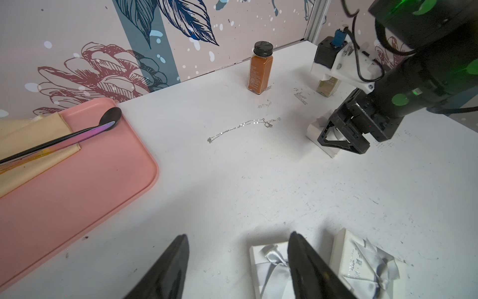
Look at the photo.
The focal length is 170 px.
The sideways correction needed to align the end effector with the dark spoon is 12.1 inches left.
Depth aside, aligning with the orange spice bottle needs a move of 2.0 inches right and 2.3 inches up.
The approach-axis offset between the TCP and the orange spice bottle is 14.3 inches.
